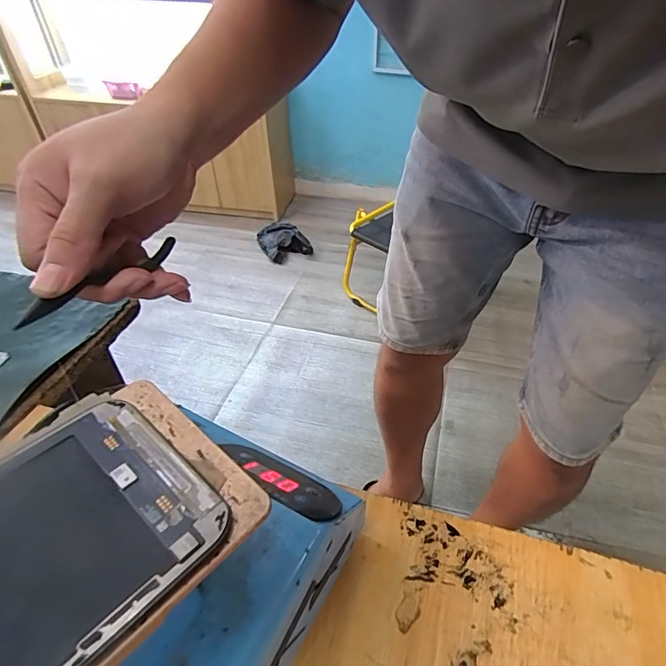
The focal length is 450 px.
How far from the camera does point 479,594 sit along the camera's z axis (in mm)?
247

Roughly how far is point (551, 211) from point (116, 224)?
413mm

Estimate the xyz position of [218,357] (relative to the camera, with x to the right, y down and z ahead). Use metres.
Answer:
(-0.336, 0.070, 1.386)

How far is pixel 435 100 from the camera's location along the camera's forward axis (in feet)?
1.574

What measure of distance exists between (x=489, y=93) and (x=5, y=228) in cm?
213.8

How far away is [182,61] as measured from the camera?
32.1cm

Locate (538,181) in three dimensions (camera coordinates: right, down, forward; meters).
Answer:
(0.203, -0.150, 0.426)

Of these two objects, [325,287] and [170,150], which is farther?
[325,287]

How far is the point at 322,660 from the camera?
22.9 cm

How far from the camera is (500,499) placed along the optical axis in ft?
2.404

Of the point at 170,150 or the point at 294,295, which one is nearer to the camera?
the point at 170,150

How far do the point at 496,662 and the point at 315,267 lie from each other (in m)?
1.555

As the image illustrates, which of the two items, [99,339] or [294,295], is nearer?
[99,339]

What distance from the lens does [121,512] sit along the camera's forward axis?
0.470 ft

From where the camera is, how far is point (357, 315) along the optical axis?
1.499 meters

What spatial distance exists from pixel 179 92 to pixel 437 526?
1.069 ft

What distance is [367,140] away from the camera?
194.7 cm

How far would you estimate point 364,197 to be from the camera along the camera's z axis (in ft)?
6.741

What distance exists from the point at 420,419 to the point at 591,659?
58.6 cm

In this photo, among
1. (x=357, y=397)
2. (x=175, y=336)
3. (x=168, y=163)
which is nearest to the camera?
(x=168, y=163)

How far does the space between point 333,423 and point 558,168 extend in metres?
0.918

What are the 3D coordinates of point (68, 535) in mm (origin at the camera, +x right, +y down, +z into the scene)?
(-75, 58, 139)

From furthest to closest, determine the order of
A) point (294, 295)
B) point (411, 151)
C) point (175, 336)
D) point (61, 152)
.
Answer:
1. point (294, 295)
2. point (175, 336)
3. point (411, 151)
4. point (61, 152)
